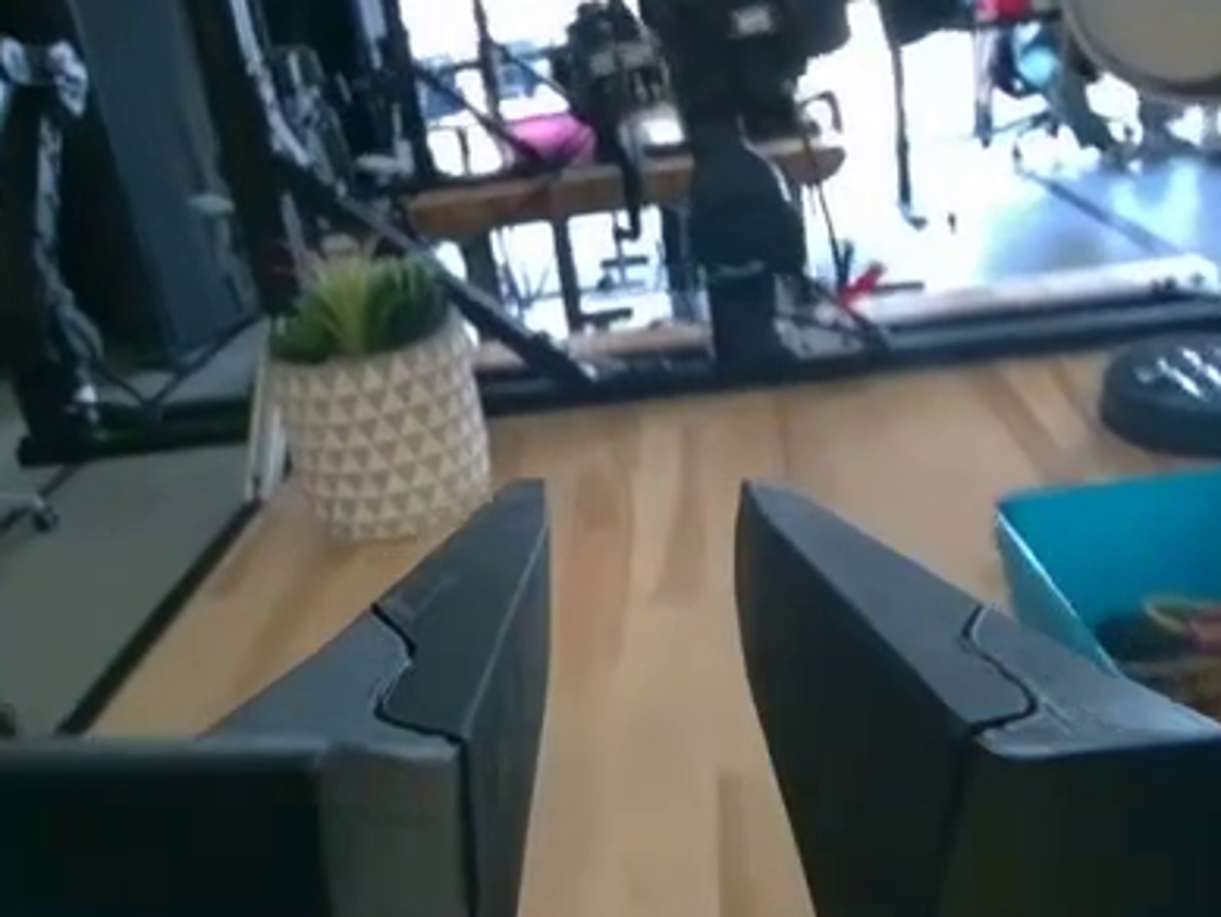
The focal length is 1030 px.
Q: For a 300 mm opening, is the white pot near column 384, row 416 narrow enough?
A: yes
